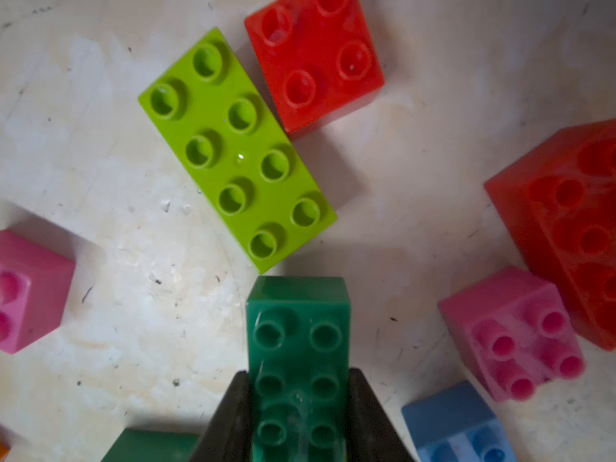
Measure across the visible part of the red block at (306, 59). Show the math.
Physical span ≈ 3.1 cm
Edge pixels: (264, 76), (370, 35)
Apparent span = √((370 − 264)² + (76 − 35)²) = 114 px
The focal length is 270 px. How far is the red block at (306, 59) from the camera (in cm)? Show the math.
Distance = focal length × physical span ÷ apparent span = 270 × 3.1 ÷ 114 = 7.3 cm
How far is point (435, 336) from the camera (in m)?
0.114
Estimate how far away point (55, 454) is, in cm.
13.3
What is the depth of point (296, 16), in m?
0.077
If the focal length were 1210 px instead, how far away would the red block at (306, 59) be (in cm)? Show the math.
Distance = focal length × physical span ÷ apparent span = 1210 × 3.1 ÷ 114 = 32.9 cm
